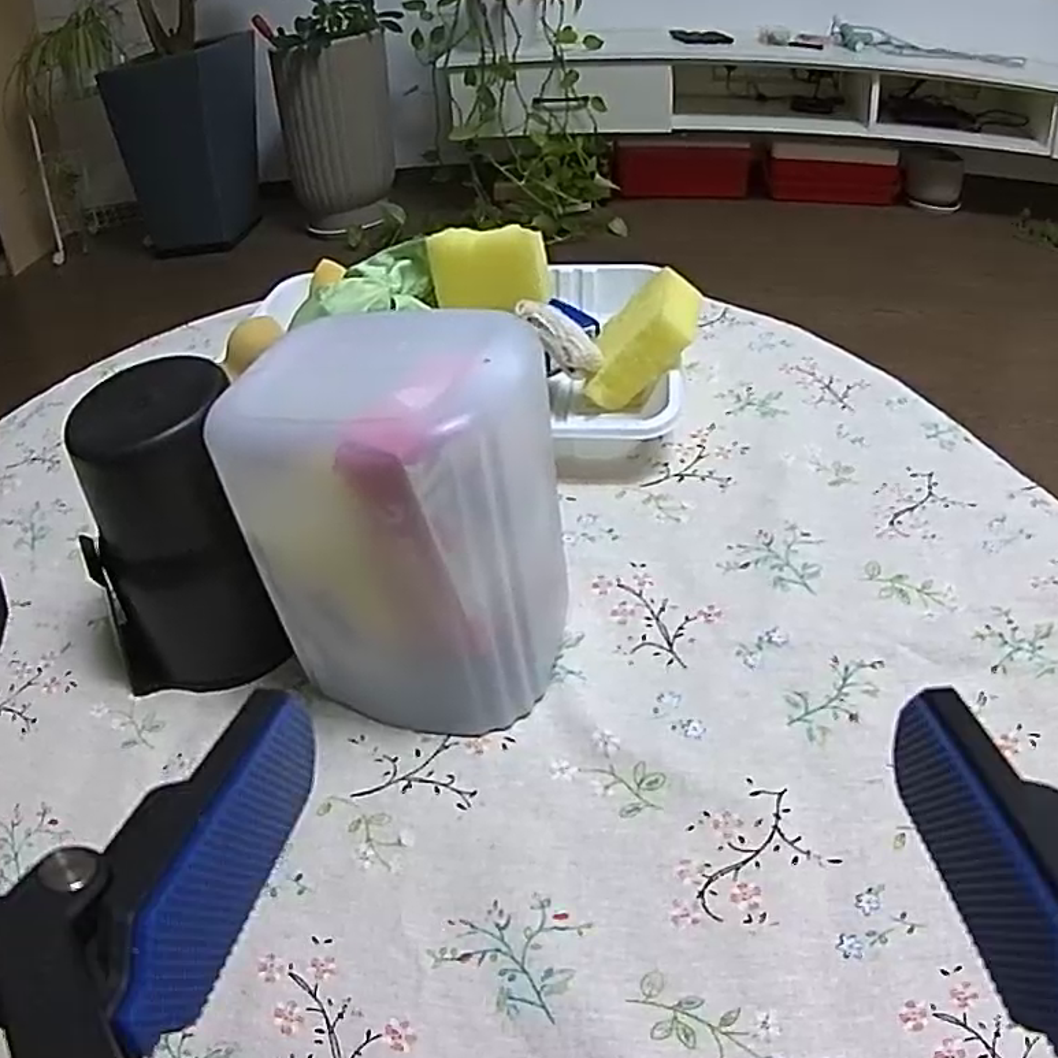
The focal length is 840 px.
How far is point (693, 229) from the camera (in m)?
1.87
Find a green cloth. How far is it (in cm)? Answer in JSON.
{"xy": [389, 279], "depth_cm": 49.7}
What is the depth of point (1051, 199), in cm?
206.6
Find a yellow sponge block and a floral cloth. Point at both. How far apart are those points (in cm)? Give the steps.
Yellow sponge block: pixel (654, 330), depth ≈ 43.0 cm
Floral cloth: pixel (609, 997), depth ≈ 21.3 cm
Difference in the image plane ≈ 22.9 cm
Depth difference = 43.0 - 21.3 = 21.7 cm
Total distance = √(difference in the image plane² + depth difference²) = √(22.9² + 21.7²) = 31.5 cm
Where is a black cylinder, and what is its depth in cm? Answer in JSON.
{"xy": [199, 626], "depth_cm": 29.4}
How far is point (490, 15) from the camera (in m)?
1.66
